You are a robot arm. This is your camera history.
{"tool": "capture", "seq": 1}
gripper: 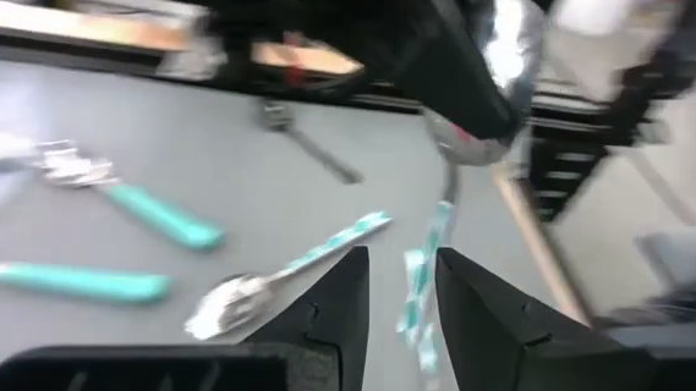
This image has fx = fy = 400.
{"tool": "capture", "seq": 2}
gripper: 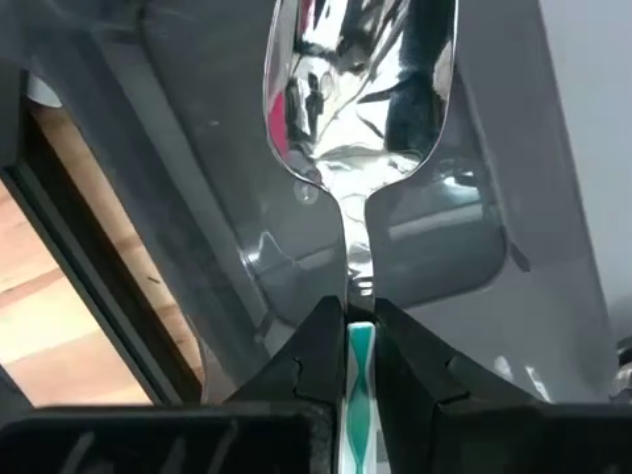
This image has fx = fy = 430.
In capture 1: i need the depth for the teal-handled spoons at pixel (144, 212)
14.2 in

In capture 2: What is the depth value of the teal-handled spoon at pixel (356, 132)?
3.5 in

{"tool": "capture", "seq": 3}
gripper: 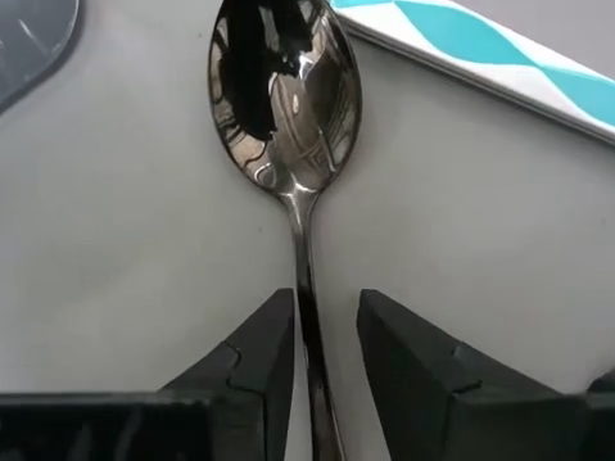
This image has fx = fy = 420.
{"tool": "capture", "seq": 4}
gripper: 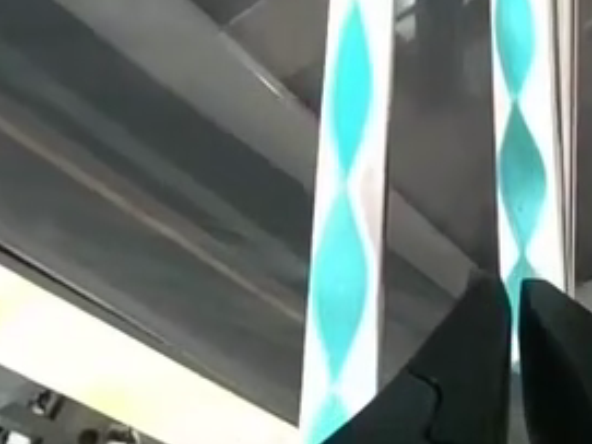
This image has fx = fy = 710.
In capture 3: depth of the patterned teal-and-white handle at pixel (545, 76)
3.6 in

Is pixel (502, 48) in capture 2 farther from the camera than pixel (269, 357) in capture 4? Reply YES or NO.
NO

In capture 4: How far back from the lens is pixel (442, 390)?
2.7 in

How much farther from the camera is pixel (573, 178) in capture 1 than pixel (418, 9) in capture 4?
20.9 in

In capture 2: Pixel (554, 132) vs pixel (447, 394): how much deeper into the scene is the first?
4.3 in

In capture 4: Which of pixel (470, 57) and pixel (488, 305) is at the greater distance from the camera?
pixel (470, 57)

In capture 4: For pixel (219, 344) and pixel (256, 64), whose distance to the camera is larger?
pixel (219, 344)

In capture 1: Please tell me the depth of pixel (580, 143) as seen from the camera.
23.9 in

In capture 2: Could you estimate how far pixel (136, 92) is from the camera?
7.5 in

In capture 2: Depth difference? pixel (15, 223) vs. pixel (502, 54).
3.1 in

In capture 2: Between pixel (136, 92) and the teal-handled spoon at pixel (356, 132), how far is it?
5.6 in

